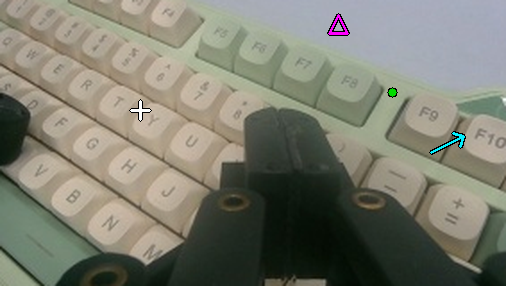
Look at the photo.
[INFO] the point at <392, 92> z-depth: 141 mm.
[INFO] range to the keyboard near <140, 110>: 150 mm.
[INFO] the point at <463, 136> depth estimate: 119 mm.
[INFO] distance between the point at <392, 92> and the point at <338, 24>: 80 mm.
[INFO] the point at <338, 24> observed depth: 207 mm.
